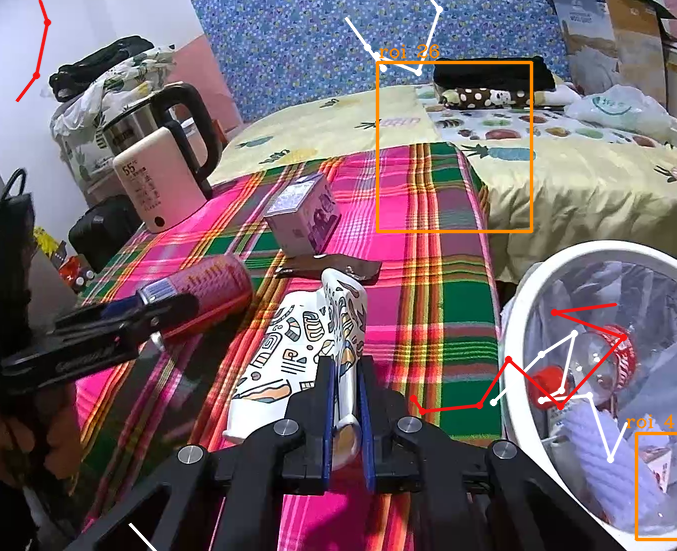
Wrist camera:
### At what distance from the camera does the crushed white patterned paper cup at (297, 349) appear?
0.132 metres

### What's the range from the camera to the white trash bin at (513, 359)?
0.151 metres

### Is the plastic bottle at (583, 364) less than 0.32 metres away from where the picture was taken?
yes

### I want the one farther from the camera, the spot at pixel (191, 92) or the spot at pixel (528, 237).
the spot at pixel (528, 237)

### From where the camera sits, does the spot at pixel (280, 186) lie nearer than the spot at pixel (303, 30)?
yes

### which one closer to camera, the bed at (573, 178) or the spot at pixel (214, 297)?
the spot at pixel (214, 297)

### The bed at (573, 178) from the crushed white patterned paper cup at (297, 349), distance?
0.560 metres

